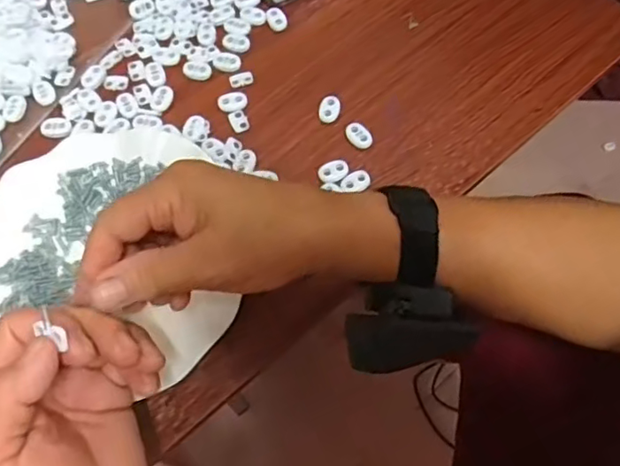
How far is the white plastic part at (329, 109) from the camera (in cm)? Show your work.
Endpoints: (329, 95), (329, 124)
True size ≈ 2.2 cm
Apparent size = 124 − 95 = 29 px
Focal length ≈ 570 px
Depth = focal length × true size / apparent size = 570 × 2.2 / 29 = 43.2 cm
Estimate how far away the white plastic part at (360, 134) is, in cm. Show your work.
Endpoints: (348, 124), (369, 147)
True size ≈ 2.4 cm
Apparent size = √((369 − 348)² + (147 − 124)²) = 31 px
Depth = focal length × true size / apparent size = 570 × 2.4 / 31 = 44.1 cm
